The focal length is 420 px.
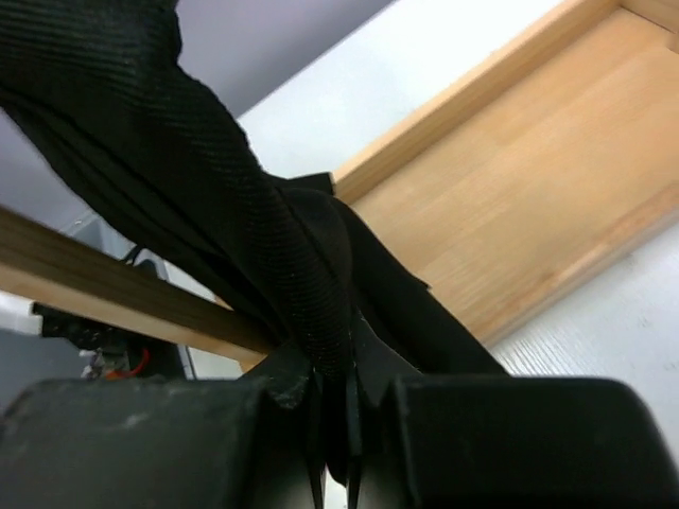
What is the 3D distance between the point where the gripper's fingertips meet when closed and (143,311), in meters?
0.183

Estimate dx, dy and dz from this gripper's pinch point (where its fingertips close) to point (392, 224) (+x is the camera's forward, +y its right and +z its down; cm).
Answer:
(31.3, 6.3, -5.1)

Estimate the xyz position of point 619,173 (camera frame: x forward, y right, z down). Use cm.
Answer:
(38.8, 26.5, -7.5)

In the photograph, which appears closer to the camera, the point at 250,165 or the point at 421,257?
the point at 250,165

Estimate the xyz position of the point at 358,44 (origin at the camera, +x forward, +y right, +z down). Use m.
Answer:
(0.608, 0.030, -0.306)

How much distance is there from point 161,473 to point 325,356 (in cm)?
7.2

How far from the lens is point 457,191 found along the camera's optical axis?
447 millimetres

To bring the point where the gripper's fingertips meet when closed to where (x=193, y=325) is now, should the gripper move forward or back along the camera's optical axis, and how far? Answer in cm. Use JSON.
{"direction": "forward", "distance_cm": 17.0}

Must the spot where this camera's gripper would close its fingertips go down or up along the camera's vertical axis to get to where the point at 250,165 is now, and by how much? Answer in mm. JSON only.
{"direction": "up", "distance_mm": 37}

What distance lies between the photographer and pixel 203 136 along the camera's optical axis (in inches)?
3.25

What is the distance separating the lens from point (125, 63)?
78 millimetres

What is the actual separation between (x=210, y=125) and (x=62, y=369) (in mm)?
643

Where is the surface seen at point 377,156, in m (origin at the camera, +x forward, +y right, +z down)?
(0.454, 0.043, -0.105)

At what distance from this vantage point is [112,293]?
262mm

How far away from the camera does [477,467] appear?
0.096 ft

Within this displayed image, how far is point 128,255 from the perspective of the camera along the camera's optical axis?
0.602m

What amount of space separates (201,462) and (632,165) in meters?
0.466

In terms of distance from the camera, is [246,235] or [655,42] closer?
[246,235]

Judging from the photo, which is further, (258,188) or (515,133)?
(515,133)

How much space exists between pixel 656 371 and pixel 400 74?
43.3 centimetres

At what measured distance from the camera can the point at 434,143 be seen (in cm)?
48.0

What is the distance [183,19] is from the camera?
1.800 ft

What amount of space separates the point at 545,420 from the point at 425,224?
42.5cm

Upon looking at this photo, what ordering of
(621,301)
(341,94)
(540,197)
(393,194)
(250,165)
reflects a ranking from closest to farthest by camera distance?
(250,165) < (621,301) < (540,197) < (393,194) < (341,94)

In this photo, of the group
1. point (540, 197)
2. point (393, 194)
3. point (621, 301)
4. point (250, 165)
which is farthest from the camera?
point (393, 194)

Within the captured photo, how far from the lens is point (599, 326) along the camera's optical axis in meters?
0.350

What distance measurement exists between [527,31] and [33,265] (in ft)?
1.595
